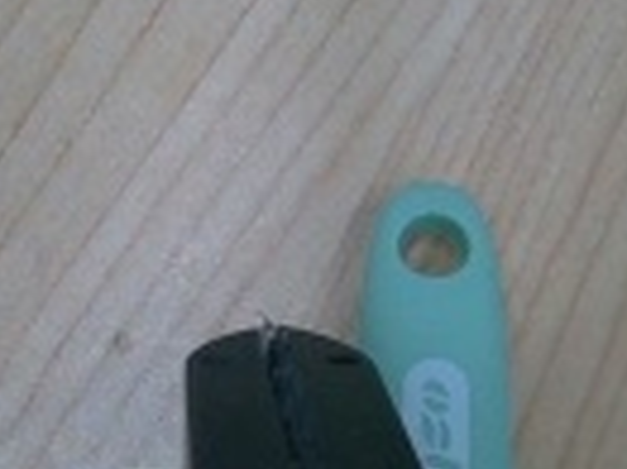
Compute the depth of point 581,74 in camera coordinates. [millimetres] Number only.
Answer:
139
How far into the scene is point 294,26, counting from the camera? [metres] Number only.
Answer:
0.139
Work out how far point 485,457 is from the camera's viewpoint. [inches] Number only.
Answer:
4.5
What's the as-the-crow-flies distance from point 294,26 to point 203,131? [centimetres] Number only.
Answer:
1.9
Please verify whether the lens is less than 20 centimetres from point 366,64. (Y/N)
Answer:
Y
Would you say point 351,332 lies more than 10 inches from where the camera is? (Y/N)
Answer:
N
